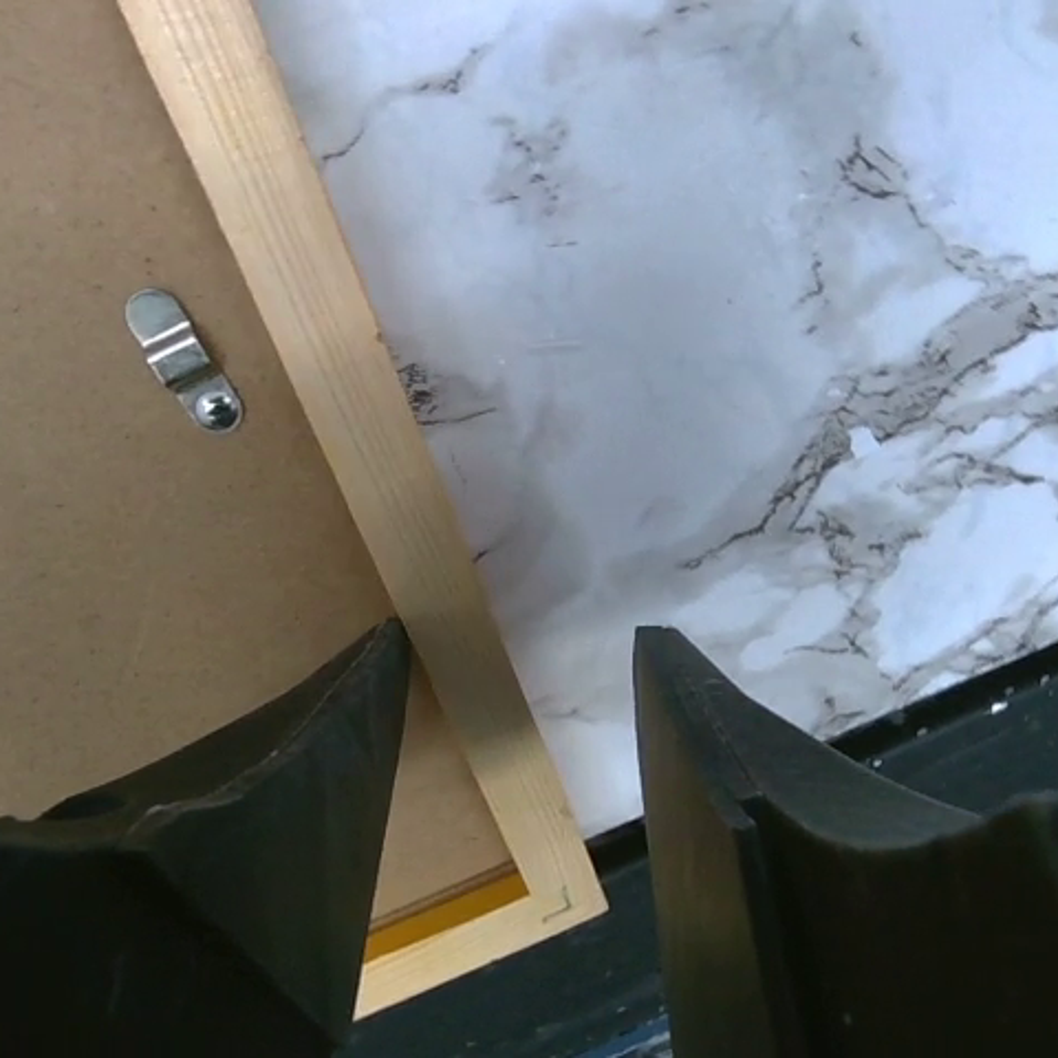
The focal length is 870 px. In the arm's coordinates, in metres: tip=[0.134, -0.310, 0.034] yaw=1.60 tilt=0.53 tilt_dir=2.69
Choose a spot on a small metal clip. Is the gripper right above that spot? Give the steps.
Small metal clip: pixel (157, 320)
Going straight down, the gripper lands at: (501, 593)
Gap right in the picture ≈ -0.051 m
Gap up in the picture ≈ 0.057 m
Picture right, in the arm's axes = (cos(yaw), sin(yaw)) = (cos(1.60), sin(1.60)) = (-0.029, 1.000)
Picture up, in the arm's axes = (-sin(yaw), cos(yaw)) = (-1.000, -0.029)
Move = gap right × picture right + gap up × picture up = -0.051 × (-0.029, 1.000) + 0.057 × (-1.000, -0.029) = (-0.056, -0.053) m
Goal = tip + move = (0.134, -0.310) + (-0.056, -0.053) = (0.078, -0.363) m
Distance to move = √((-0.056)² + (-0.053)²) = 0.077 m
Lined up (within 0.02 m)? 0.077 ≥ 0.02, so no
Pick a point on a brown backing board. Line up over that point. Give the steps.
Brown backing board: pixel (89, 578)
Going straight down, the gripper lands at: (501, 593)
Gap right in the picture ≈ -0.069 m
Gap up in the picture ≈ 0.017 m
Picture right, in the arm's axes = (cos(yaw), sin(yaw)) = (cos(1.60), sin(1.60)) = (-0.029, 1.000)
Picture up, in the arm's axes = (-sin(yaw), cos(yaw)) = (-1.000, -0.029)
Move = gap right × picture right + gap up × picture up = -0.069 × (-0.029, 1.000) + 0.017 × (-1.000, -0.029) = (-0.015, -0.069) m
Goal = tip + move = (0.134, -0.310) + (-0.015, -0.069) = (0.119, -0.379) m
Distance to move = √((-0.015)² + (-0.069)²) = 0.071 m
Lined up before moving (within 0.02 m)? 0.071 ≥ 0.02, so no
